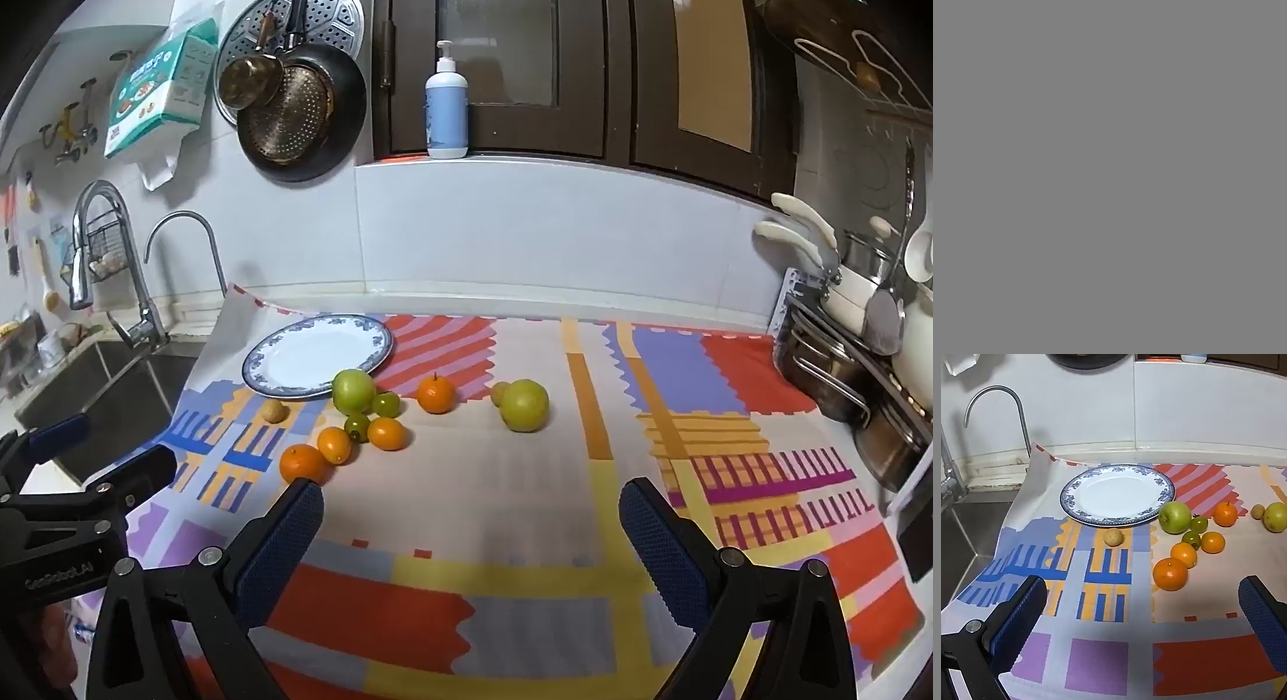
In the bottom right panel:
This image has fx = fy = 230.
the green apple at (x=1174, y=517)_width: 5 centimetres
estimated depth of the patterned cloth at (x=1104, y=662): 20 centimetres
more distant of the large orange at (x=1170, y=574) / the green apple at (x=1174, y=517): The green apple
